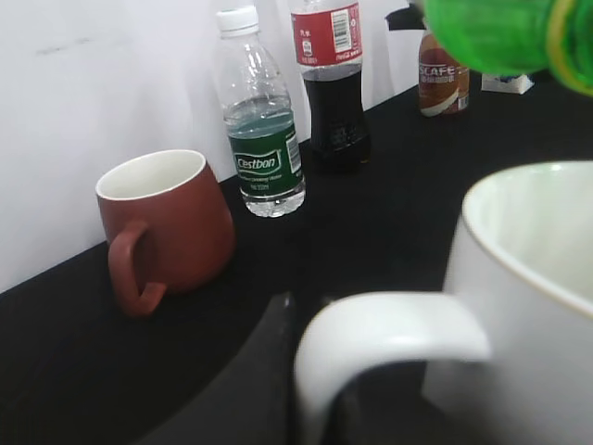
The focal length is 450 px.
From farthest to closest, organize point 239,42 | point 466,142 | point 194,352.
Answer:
point 466,142 > point 239,42 > point 194,352

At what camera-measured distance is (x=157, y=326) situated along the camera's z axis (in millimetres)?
280

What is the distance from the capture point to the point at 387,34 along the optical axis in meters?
0.546

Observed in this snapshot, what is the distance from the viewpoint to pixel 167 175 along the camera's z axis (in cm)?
33.3

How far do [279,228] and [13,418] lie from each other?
0.201 m

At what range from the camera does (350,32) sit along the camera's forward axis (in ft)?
1.213

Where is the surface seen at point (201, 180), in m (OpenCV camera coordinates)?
(-0.060, -0.017, 0.289)

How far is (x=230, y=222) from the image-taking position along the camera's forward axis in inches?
12.58

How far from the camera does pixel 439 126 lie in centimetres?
47.3

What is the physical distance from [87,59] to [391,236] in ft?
0.873

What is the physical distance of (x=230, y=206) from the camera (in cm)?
40.4

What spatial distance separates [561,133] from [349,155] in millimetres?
191

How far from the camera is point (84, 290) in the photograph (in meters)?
0.329

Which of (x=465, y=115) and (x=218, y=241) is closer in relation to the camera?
(x=218, y=241)

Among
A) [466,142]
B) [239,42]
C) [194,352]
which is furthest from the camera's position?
[466,142]

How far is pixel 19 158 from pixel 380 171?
29.0cm

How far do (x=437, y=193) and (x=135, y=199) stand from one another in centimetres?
22.6

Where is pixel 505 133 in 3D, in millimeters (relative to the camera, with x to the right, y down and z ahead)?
(197, -69, 433)

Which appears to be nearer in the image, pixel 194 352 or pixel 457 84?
pixel 194 352

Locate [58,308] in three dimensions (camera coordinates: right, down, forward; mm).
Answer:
(-163, 69, 316)

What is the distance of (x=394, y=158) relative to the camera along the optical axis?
1.406ft

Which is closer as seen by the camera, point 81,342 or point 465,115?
point 81,342

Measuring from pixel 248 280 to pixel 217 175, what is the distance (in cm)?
17.0
